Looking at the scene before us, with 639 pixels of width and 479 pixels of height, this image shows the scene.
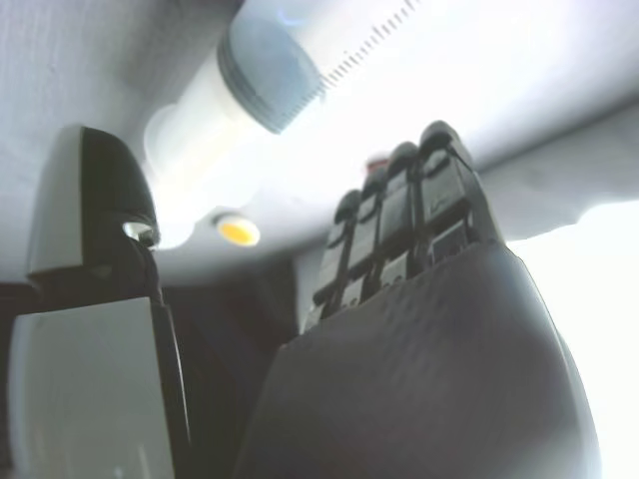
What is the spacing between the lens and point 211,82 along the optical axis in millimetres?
169

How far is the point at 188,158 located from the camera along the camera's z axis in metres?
0.207

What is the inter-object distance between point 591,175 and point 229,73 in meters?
0.360

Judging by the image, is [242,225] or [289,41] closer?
[289,41]

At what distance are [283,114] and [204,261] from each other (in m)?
0.454

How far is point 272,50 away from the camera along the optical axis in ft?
0.494

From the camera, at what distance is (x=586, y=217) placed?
1.091 feet

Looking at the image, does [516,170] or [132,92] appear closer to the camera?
[132,92]

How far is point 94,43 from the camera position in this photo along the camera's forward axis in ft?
0.600

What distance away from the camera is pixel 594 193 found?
330mm

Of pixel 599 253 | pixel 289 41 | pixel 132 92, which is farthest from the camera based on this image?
pixel 599 253

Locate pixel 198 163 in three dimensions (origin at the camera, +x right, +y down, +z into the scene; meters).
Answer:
(-0.090, -0.055, 0.208)

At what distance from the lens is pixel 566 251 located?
34.0 centimetres

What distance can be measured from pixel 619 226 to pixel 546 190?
0.247 feet

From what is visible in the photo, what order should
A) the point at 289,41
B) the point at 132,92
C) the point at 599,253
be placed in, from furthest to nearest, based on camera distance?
the point at 599,253
the point at 132,92
the point at 289,41

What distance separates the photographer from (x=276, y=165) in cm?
32.3

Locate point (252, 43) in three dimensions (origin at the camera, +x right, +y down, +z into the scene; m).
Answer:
(-0.040, -0.096, 0.151)

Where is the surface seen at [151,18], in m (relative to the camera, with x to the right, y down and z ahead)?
(-0.104, -0.128, 0.177)

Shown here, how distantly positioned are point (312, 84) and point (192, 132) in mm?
83

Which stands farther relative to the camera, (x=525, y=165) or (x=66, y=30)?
(x=525, y=165)

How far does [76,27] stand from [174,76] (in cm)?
5.5

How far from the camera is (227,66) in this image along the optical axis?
15.7 cm

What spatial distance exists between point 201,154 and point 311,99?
3.27 inches
